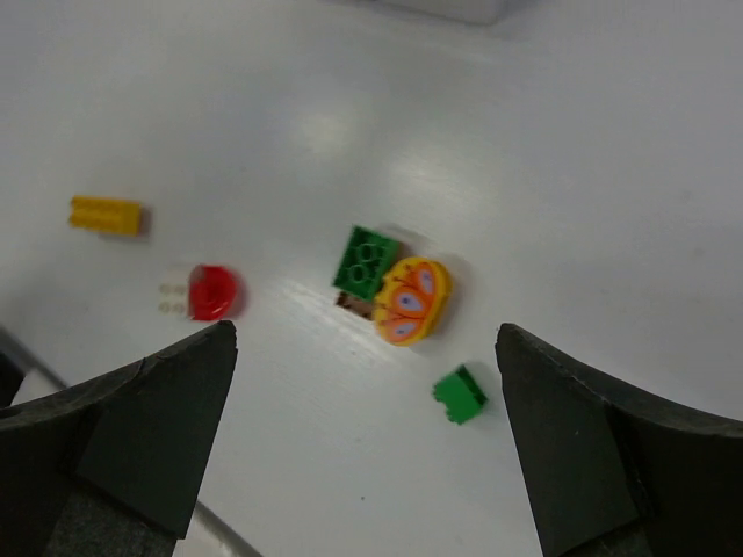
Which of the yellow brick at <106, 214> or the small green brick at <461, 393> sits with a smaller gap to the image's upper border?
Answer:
The yellow brick
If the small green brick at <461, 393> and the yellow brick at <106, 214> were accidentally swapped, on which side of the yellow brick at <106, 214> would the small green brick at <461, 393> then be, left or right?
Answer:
Left
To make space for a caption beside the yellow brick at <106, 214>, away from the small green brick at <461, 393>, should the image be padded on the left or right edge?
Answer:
Left
